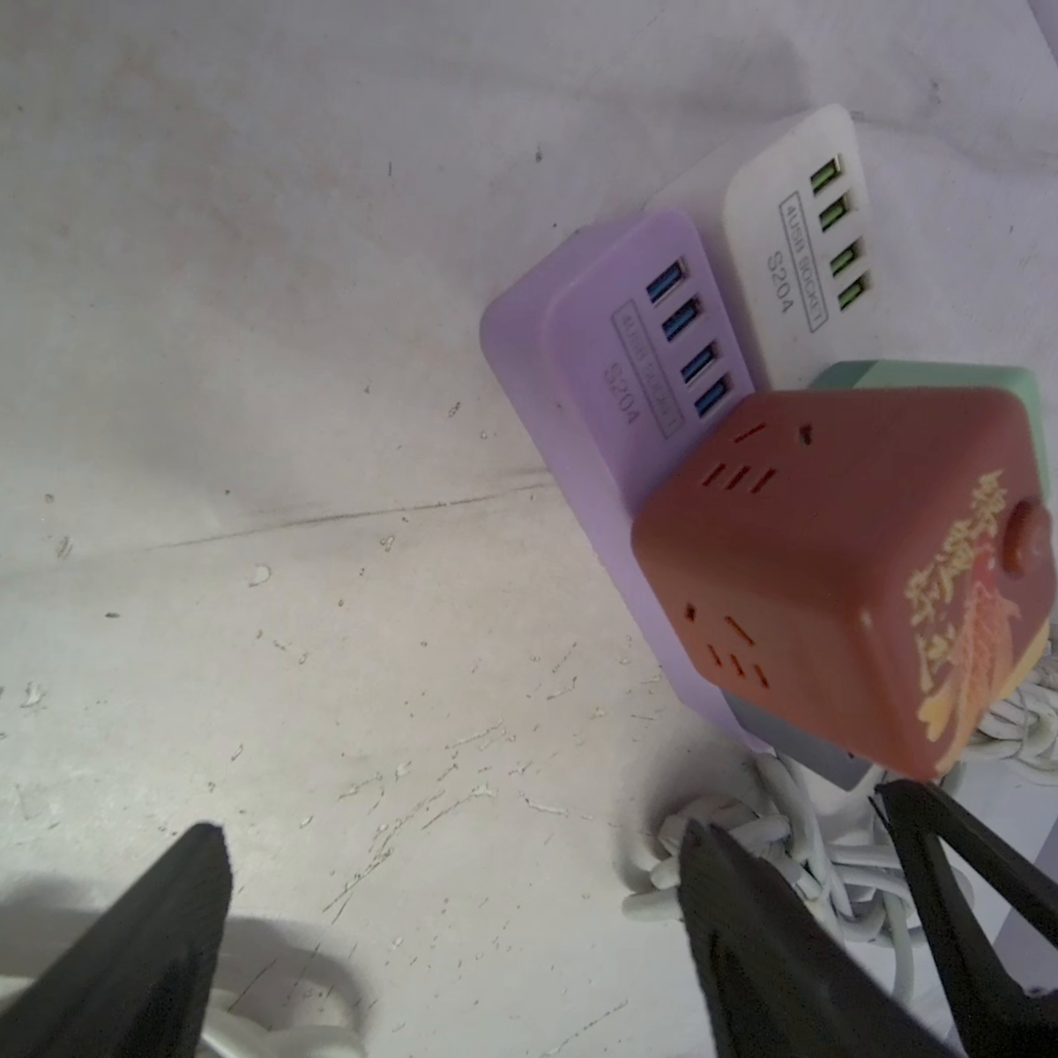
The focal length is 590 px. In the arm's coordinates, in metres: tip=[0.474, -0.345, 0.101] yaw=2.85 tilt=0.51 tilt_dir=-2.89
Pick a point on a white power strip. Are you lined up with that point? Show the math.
White power strip: pixel (772, 196)
Spot straight below the gripper: (346, 663)
Error right in the image ≈ 0.111 m
Error up in the image ≈ 0.115 m
Image right, in the arm's axes = (cos(yaw), sin(yaw)) = (cos(2.85), sin(2.85)) = (-0.958, 0.287)
Image up, in the arm's axes = (-sin(yaw), cos(yaw)) = (-0.287, -0.958)
Move = error right * image right + error up * image up = 0.111 * (-0.958, 0.287) + 0.115 * (-0.287, -0.958) = (-0.139, -0.078) m
Goal = tip + move = (0.474, -0.345) + (-0.139, -0.078) = (0.335, -0.423) m
Length of the move = sqrt((-0.139)^2 + (-0.078)^2) = 0.159 m
Lined up (within 0.02 m)? 0.159 >= 0.02, so no
